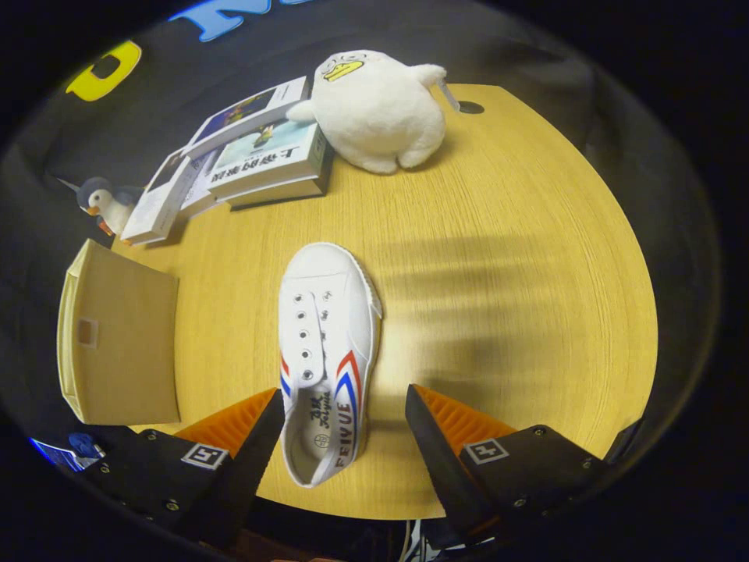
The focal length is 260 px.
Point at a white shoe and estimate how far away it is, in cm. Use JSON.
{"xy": [324, 351], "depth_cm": 19.8}
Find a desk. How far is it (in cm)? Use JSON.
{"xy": [500, 234], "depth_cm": 21.8}
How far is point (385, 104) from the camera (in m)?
0.181
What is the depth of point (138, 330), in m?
0.276
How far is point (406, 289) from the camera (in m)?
0.234
